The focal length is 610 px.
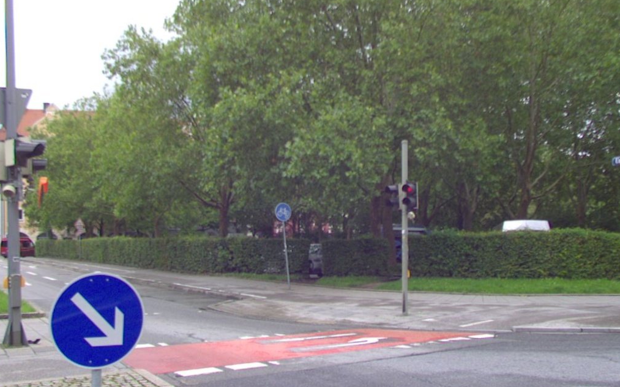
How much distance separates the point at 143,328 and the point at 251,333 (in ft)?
7.73

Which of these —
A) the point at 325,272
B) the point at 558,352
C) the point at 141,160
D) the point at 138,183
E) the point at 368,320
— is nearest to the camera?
the point at 558,352

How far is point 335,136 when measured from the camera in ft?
63.0

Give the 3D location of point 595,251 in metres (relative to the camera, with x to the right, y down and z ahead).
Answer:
(9.97, 1.99, 21.48)

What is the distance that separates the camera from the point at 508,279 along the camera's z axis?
22222mm

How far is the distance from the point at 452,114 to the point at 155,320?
1323cm

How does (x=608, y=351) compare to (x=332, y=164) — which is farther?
(x=332, y=164)

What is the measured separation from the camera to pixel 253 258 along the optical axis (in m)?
27.4

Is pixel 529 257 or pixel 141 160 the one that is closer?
pixel 529 257

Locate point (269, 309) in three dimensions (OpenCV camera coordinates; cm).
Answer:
(-102, 285, 1518)

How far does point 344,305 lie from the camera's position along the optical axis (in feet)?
52.2

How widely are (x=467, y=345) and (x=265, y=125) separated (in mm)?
11723

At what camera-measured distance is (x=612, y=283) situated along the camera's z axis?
65.5 ft

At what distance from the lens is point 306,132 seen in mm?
17915

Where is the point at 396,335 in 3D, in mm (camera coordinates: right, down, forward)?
(1591, 2526, 11082)

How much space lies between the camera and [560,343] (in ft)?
32.7

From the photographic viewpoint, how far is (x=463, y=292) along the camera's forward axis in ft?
58.6

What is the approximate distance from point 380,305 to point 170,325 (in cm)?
573

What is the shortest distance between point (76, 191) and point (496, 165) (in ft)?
140

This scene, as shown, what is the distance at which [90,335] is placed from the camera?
35.1 feet

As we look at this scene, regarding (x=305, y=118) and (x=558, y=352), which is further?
(x=305, y=118)

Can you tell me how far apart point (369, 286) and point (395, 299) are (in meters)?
4.66

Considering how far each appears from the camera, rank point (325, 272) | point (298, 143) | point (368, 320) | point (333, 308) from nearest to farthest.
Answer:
point (368, 320) → point (333, 308) → point (298, 143) → point (325, 272)
